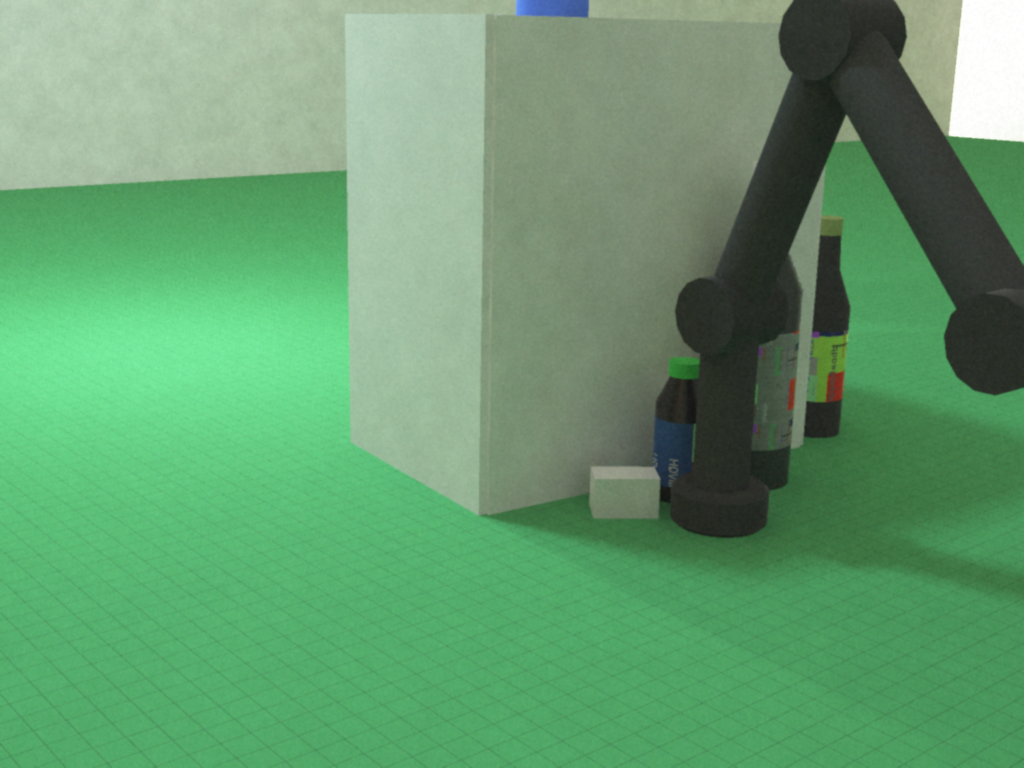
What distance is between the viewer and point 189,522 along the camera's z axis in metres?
1.110

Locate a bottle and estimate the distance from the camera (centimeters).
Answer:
(827, 336), 135.3 centimeters

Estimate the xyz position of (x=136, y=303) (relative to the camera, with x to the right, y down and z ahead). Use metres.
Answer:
(-0.573, -0.123, 1.984)

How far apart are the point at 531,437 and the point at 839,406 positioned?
0.408m

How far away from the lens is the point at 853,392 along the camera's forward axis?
156.5 cm

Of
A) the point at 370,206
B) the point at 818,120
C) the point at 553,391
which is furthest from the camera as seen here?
the point at 370,206

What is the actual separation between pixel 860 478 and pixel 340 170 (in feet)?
9.533

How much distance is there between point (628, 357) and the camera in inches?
46.89

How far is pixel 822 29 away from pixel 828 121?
72 millimetres

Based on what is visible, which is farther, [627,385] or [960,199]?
[627,385]

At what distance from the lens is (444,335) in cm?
114.9

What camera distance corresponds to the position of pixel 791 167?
3.267ft

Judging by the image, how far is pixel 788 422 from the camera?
1212 millimetres

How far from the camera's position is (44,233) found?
2632 mm

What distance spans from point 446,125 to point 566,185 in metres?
0.114

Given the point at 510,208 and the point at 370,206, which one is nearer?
the point at 510,208

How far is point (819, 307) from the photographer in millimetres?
1348

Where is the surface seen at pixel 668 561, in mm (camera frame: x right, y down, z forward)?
(126, 143, 1049)
